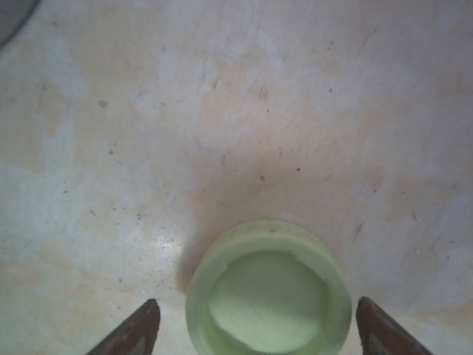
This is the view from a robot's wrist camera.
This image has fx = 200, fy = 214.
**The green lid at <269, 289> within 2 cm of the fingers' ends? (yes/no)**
Yes

